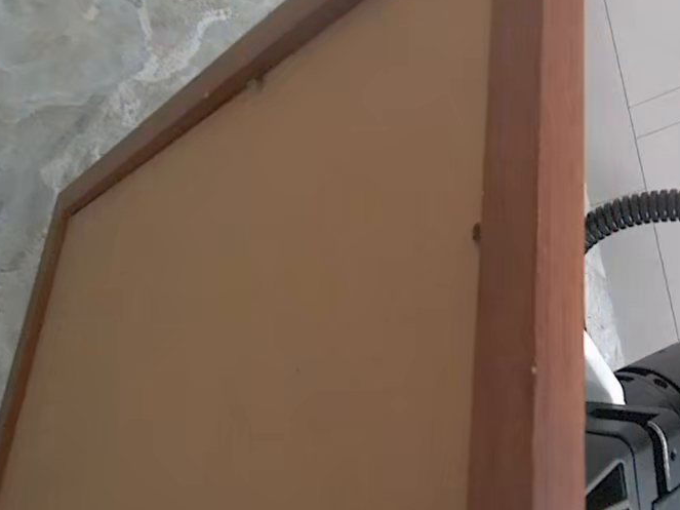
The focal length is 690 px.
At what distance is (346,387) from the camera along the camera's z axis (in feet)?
0.523

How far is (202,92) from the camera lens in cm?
29.8

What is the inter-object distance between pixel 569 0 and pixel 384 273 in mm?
70

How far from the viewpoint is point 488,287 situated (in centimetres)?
12.5

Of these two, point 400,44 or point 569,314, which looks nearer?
point 569,314

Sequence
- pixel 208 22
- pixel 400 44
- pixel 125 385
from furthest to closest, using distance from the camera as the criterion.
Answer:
1. pixel 208 22
2. pixel 125 385
3. pixel 400 44

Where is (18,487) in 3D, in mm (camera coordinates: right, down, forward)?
(-131, 95, 342)

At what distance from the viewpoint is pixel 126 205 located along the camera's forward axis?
0.350m

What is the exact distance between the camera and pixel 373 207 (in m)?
0.174

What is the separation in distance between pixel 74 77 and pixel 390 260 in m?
0.333

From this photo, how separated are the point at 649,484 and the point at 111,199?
0.285 m

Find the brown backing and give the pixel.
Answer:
(255, 431)

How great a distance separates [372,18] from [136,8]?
30.3 cm

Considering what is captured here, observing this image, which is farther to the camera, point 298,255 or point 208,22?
point 208,22

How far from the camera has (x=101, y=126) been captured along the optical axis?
0.445 m

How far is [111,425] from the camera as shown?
27.7 cm

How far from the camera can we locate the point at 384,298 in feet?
0.519

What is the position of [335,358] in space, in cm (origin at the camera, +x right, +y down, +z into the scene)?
(0.1, 2.3, 16.7)
